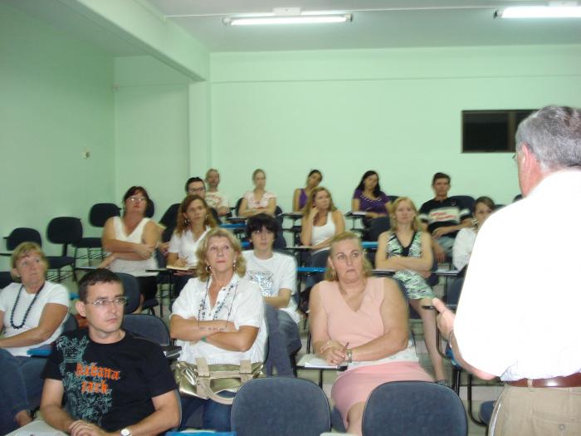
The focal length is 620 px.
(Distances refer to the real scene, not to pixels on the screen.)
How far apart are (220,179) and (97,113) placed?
2080mm

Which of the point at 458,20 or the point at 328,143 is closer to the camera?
the point at 458,20

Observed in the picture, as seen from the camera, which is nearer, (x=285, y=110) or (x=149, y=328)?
(x=149, y=328)

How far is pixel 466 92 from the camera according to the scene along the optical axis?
8.95 meters

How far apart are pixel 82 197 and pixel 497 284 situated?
816cm

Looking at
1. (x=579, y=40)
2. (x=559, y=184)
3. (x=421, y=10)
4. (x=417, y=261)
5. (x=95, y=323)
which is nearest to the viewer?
(x=559, y=184)

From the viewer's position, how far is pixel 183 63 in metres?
7.98

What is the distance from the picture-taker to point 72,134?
27.8 feet

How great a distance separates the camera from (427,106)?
29.6ft

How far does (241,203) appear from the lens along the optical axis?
8.33 m

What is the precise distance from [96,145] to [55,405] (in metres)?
7.28

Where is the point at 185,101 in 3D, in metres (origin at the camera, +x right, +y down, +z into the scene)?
(-1.62, -1.79, 9.48)

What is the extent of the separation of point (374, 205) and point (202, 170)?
2.79 m

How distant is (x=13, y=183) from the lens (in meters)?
7.12

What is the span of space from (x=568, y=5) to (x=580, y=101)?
96.2 inches

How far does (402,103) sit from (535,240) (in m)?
8.00

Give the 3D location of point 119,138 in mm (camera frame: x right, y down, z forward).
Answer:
(-2709, -1266, 9773)

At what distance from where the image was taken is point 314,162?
926 cm

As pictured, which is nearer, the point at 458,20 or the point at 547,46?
the point at 458,20

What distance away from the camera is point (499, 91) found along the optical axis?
351 inches

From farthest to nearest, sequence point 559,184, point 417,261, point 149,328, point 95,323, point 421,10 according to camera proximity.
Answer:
point 421,10
point 417,261
point 149,328
point 95,323
point 559,184

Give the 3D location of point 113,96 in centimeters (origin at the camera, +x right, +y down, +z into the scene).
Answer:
(-280, -192, 973)

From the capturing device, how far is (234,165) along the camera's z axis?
9.38m
